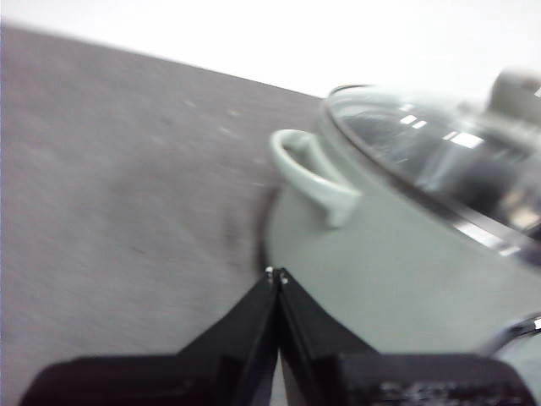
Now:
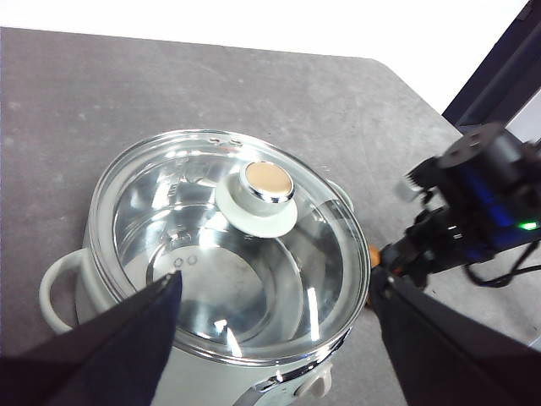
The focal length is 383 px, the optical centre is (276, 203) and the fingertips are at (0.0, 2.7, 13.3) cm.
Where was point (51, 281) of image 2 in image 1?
[283, 140]
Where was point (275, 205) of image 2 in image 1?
out of view
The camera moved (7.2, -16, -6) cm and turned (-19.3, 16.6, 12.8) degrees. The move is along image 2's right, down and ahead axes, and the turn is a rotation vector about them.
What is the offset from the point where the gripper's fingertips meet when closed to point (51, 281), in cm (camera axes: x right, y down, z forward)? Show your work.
Match in image 1: (283, 140)
Lens distortion: small
Without the rotation = (283, 140) rotated by (19.3, -16.6, -12.8) degrees = (129, 1)
Parallax in y = 1 - 281 = -280 px
Pixels from centre = 1 - 203 = -202 px
Depth = (focal length * move down - pixels from centre * move ahead) / parallax = (383 * (-16) - (-202) * (-6)) / (-280) = (-6128 - 1212) / (-280) = -7340 / (-280) = 26.2 cm
Right of the camera = (x - centre x) * depth / focal length = (51 - 276) * 26.2 / 383 = -15.4 cm
Down from the camera = (y - centre y) * depth / focal length = (281 - 203) * 26.2 / 383 = 5.3 cm
Offset = (right, down, depth) - fingertips = (-15.4, 5.3, 26.2) - (0.0, 2.7, 13.3) = (-15.4, 2.6, 12.9) cm
Is that point where the fingertips would close? no
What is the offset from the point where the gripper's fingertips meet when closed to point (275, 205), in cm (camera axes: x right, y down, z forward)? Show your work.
Match in image 1: out of view, so can't triangulate
Depth by eye ~ 28.6 cm
Right of the camera = (x - centre x) * depth / focal length = (275 - 276) * 28.6 / 383 = -0.1 cm
Down from the camera = (y - centre y) * depth / focal length = (205 - 203) * 28.6 / 383 = 0.1 cm
Offset = (right, down, depth) - fingertips = (-0.1, 0.1, 28.6) - (0.0, 2.7, 13.3) = (-0.1, -2.6, 15.3) cm
Is that point where the fingertips would close? no
